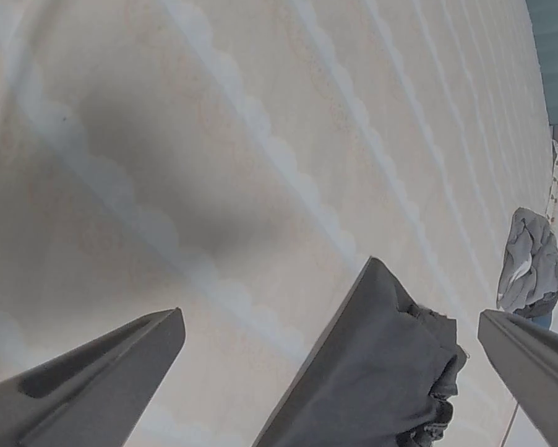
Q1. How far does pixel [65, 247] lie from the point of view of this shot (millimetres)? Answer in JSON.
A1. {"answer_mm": 119}

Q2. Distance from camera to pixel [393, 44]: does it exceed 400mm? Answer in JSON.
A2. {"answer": false}

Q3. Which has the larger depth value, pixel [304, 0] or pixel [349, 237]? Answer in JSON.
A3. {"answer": "pixel [349, 237]"}

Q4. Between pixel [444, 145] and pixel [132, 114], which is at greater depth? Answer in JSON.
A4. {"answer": "pixel [444, 145]"}

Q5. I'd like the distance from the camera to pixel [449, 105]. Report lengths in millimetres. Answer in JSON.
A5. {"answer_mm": 316}

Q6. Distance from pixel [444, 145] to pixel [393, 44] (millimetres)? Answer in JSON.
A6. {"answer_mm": 135}

